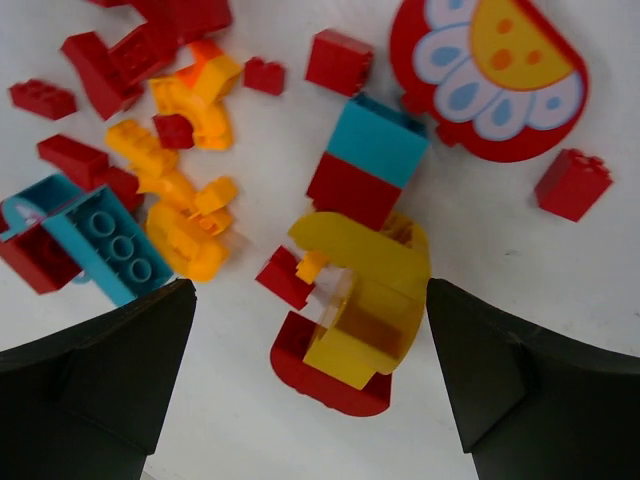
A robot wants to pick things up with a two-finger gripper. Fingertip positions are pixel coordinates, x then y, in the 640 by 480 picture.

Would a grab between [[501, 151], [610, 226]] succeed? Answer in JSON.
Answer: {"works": false, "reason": "blocked"}

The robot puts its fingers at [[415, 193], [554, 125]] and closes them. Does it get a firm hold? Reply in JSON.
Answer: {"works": false, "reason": "misses"}

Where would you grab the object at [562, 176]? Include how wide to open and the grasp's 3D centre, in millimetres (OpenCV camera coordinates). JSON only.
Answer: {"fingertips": [[517, 220], [638, 127]], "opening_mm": 51, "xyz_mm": [95, -25, 149]}

